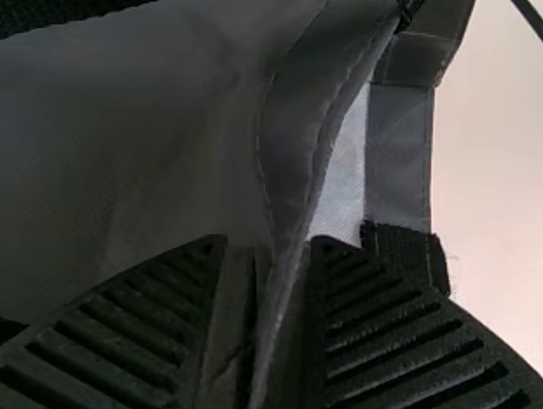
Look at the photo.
distance camera the surface at (388, 308) Around 103 mm.
For the surface at (528, 327) and the surface at (494, 348), which is farther from the camera? The surface at (528, 327).
Depth-wise, the surface at (533, 91) or the surface at (512, 376): which comes first? The surface at (512, 376).
